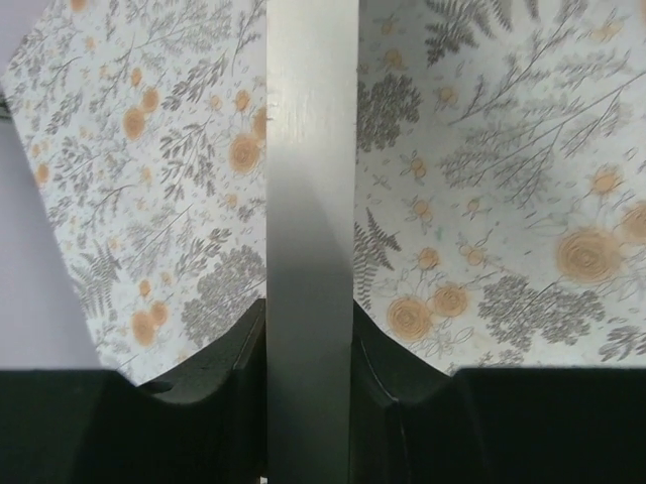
The spot at x=588, y=73 sits 12.0 inches from the camera.
In this image, the depth of the spot at x=90, y=261 is roughly 23.9 inches.
Comparing the spot at x=307, y=232 with the spot at x=467, y=352, the object at greater depth is the spot at x=467, y=352.
Measured point to point, the spot at x=90, y=261 and the spot at x=20, y=34 are 14.0 inches apart.
Comparing how far the spot at x=20, y=34 and the spot at x=416, y=72 are from the camera, the nearer is the spot at x=416, y=72.
The depth of the spot at x=254, y=98 is 17.5 inches.
Going straight from the spot at x=307, y=232 to the spot at x=254, y=98 covers 15.0 inches.
